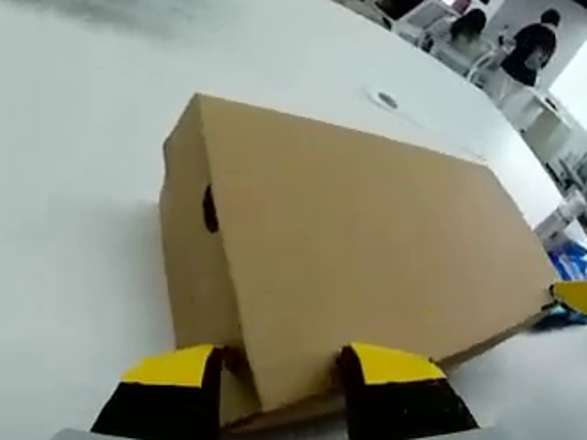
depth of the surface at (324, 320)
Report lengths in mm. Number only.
133

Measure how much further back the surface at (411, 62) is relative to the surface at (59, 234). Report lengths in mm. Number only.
682

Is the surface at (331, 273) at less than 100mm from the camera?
no

